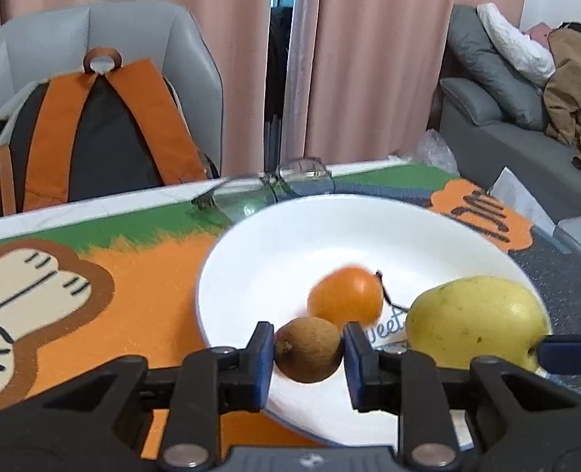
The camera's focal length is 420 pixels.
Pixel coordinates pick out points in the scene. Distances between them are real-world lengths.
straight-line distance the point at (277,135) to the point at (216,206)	1.407 meters
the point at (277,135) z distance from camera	1.694 meters
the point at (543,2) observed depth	1.884 meters
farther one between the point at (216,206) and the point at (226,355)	the point at (216,206)
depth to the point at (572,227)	0.958 meters
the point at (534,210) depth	1.379 meters
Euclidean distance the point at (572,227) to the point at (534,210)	0.451 meters
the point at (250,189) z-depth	0.357 meters
